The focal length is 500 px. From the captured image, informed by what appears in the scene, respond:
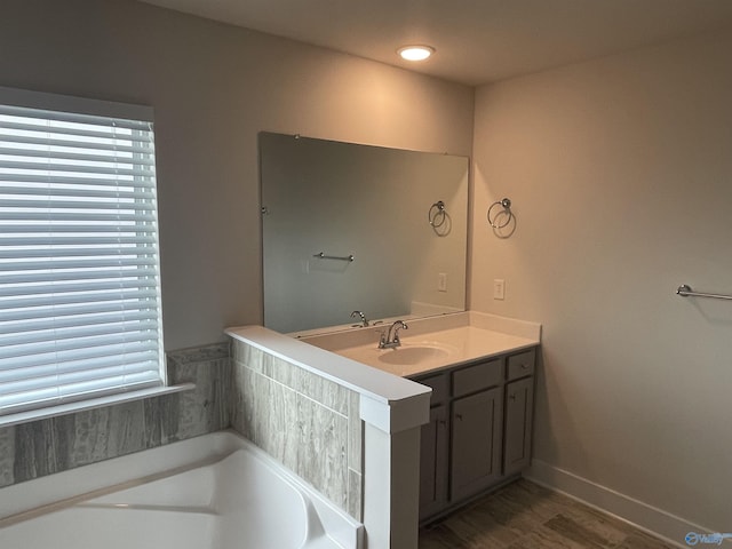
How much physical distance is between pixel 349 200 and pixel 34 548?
6.55 feet

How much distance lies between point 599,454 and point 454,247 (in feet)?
4.72

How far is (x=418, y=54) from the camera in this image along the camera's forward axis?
250 cm

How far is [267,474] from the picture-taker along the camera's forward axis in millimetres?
1988

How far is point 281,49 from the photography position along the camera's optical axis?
2338mm

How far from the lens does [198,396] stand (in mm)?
2236

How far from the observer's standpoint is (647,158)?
94.7 inches

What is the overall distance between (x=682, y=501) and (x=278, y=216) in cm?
236

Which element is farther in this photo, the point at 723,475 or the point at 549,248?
the point at 549,248

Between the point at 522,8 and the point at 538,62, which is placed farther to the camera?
the point at 538,62

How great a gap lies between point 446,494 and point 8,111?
2.46 metres

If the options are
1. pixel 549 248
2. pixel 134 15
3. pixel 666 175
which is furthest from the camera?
pixel 549 248

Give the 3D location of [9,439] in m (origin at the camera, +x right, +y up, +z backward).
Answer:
(-1.27, -0.59, -1.78)

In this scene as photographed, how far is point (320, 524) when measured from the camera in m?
1.74

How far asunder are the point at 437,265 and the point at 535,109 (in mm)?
1078

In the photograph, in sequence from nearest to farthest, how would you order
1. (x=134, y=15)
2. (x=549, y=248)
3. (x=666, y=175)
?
1. (x=134, y=15)
2. (x=666, y=175)
3. (x=549, y=248)

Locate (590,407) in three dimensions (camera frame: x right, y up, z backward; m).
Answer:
(1.22, -0.72, -2.71)

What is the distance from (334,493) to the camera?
68.9 inches

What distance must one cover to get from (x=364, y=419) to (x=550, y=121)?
2.05 meters

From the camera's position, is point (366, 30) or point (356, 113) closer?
point (366, 30)

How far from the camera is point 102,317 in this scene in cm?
200

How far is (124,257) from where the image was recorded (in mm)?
2025

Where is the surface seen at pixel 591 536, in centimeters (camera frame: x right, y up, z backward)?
(111, -129, -246)
